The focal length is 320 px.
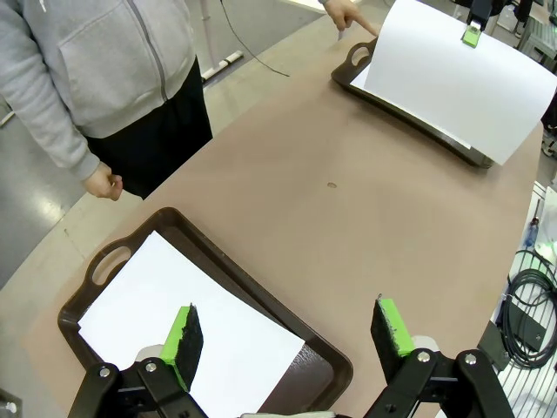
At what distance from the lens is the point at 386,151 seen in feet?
1.86

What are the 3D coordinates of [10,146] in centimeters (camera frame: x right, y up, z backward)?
(-214.1, 52.2, -183.3)

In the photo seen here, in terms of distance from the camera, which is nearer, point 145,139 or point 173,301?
point 173,301

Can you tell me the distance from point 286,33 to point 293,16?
22.0 centimetres

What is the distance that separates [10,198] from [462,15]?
4.43 m

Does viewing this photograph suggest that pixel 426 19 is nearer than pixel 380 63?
Yes

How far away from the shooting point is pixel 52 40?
36.8 cm

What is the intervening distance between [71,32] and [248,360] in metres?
0.58

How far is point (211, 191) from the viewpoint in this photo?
53.8 cm

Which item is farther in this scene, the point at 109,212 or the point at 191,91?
the point at 109,212

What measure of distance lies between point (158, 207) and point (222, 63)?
183.3 centimetres

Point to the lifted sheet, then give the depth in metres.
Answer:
(461, 78), 0.402 metres

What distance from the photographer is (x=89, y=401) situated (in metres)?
0.07

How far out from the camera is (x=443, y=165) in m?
0.55

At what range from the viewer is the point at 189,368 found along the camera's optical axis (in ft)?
0.35

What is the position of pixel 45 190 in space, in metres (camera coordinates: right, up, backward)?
(-1.478, 0.137, -1.624)

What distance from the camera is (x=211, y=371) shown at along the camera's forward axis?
1.302ft

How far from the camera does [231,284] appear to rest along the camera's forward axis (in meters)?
0.46
